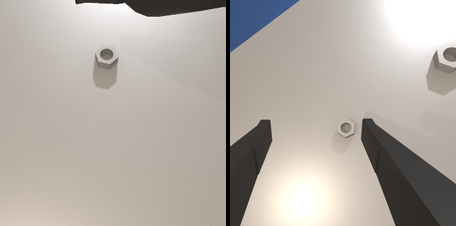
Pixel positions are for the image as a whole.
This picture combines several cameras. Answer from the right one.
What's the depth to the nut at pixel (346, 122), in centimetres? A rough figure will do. 33 centimetres
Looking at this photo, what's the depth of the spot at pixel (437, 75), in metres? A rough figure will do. 0.35 metres
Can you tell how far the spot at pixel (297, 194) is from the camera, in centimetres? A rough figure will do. 31 centimetres
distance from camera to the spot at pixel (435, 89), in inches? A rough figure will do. 13 inches
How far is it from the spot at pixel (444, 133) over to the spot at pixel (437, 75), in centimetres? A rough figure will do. 9 centimetres
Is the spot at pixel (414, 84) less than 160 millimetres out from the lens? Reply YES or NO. NO
